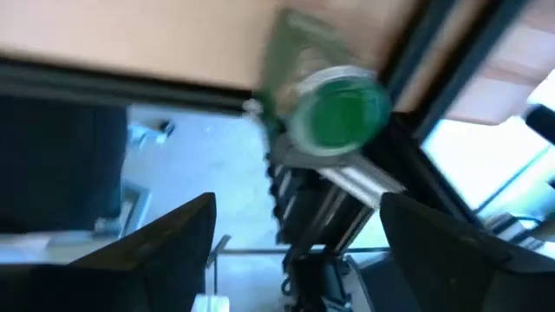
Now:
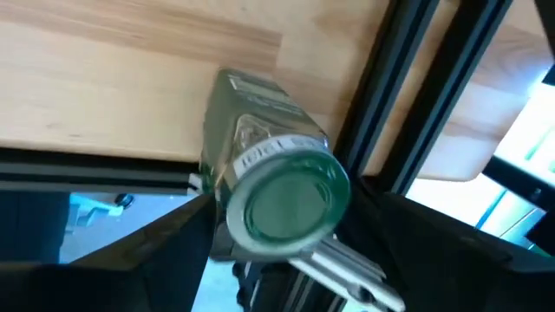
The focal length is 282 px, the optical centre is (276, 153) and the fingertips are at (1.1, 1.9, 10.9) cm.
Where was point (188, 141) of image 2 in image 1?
[246, 71]
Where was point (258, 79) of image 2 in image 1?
[313, 17]
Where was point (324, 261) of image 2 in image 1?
[356, 175]
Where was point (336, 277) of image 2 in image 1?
[364, 188]
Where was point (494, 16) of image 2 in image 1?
out of view
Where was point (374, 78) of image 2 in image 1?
[418, 18]
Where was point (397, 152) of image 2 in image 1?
[432, 92]
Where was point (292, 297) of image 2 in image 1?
[319, 215]
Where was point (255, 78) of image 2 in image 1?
[310, 17]
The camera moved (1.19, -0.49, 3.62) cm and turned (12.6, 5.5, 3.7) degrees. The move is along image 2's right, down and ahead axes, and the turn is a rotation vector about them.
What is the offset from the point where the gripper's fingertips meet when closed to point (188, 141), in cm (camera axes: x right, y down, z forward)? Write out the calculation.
Same point in image 1: (246, 71)
Lens distortion: small
Corrected for the turn = (246, 71) rotated by (-12.6, -5.5, -3.7) degrees = (217, 137)
Disparity in x = 217 - 188 = 29 px
Pixels from centre = 217 - 276 = -59 px
Depth = (focal length × move right - pixels from centre × move ahead) / disparity = (282 × 1.19 - (-59) × 3.62) / 29 = (335.58 - (-213.58)) / 29 = 549.16 / 29 = 18.9 cm
Right of the camera = (x - centre x) × depth / focal length = (188 - 276) × 18.9 / 282 = -5.9 cm
Down from the camera = (y - centre y) × depth / focal length = (141 - 153) × 18.9 / 282 = -0.8 cm
From the fingertips = (right, down, depth) - fingertips = (-5.9, -0.8, 18.9) - (1.1, 1.9, 10.9) = (-7.0, -2.7, 8.0) cm
Would closing now pinch that exact spot? no
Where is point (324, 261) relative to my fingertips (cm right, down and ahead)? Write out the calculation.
Same point in image 1: (356, 175)
Lens distortion: small
Corrected for the turn = (356, 175) rotated by (-12.6, -5.5, -3.7) degrees = (333, 234)
Disparity in y = 234 - 261 = -27 px
Pixels from centre = 234 - 153 = 81 px
Depth = (focal length × move down - pixels from centre × move ahead) / disparity = (282 × (-0.49) - 81 × 3.62) / (-27) = (-138.18 - 293.22) / (-27) = -431.4 / (-27) = 16.0 cm
Right of the camera = (x - centre x) × depth / focal length = (324 - 276) × 16.0 / 282 = 2.7 cm
Down from the camera = (y - centre y) × depth / focal length = (261 - 153) × 16.0 / 282 = 6.1 cm
From the fingertips = (right, down, depth) - fingertips = (2.7, 6.1, 16.0) - (1.1, 1.9, 10.9) = (1.6, 4.2, 5.1) cm
Would closing now pinch that exact spot? no
